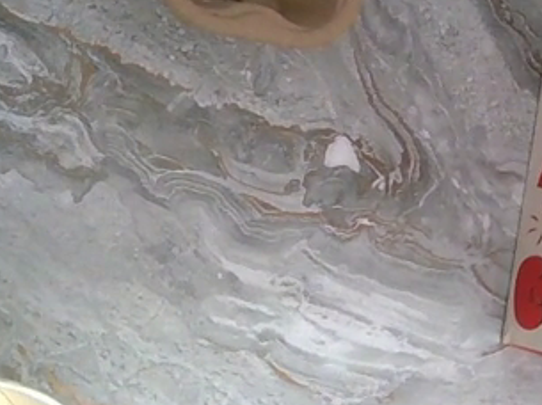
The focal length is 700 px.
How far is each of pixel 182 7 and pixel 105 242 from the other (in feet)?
0.344

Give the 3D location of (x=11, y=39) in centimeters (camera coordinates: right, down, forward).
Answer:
(-10.8, -6.8, 29.1)

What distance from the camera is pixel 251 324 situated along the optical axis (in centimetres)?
33.5

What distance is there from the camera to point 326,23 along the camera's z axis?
0.309 meters

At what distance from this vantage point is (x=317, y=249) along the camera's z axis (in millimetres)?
352

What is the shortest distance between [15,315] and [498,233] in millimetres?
265

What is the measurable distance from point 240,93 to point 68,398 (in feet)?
0.505

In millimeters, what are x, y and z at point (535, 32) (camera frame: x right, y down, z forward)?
(170, -109, 430)

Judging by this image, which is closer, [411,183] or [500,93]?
[411,183]

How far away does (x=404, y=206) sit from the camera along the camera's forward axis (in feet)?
1.237

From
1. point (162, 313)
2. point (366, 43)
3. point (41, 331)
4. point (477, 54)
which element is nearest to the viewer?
point (41, 331)

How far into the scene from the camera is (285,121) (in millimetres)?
347

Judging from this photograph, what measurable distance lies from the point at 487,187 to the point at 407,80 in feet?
0.267

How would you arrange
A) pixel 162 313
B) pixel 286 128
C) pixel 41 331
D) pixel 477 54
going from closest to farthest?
pixel 41 331, pixel 162 313, pixel 286 128, pixel 477 54

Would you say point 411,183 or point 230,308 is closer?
point 230,308

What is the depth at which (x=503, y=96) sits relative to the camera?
414 mm

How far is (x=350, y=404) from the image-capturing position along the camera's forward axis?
14.07 inches

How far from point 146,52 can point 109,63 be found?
1.8 cm

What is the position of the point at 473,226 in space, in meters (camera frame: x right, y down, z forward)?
(0.117, 0.014, 0.399)

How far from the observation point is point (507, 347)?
40.7 centimetres

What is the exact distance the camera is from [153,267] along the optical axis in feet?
1.033

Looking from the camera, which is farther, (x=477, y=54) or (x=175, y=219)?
(x=477, y=54)

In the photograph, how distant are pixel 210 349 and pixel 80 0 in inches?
6.52
